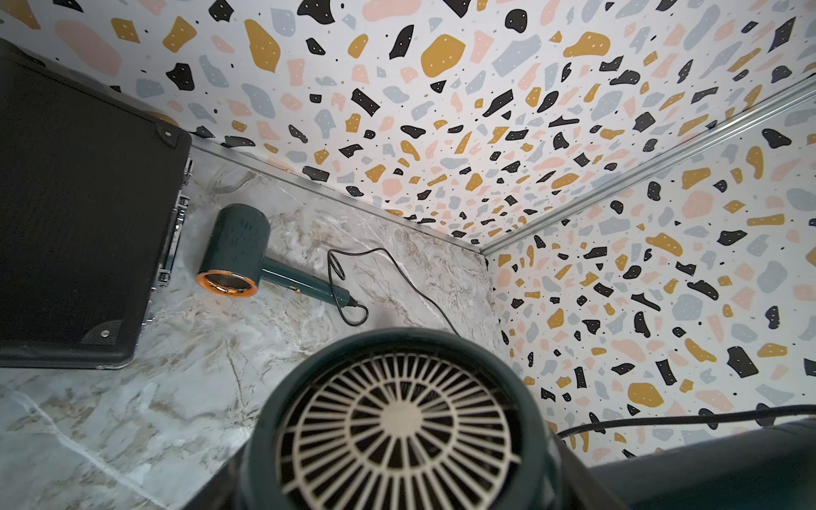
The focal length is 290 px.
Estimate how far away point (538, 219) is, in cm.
92.2
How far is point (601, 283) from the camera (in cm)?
79.7
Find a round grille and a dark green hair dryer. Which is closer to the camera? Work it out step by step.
Round grille: pixel (400, 432), depth ≈ 7.2 cm
Dark green hair dryer: pixel (236, 264), depth ≈ 37.6 cm
Depths: 7.2 < 37.6
Answer: round grille
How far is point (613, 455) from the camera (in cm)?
72.6
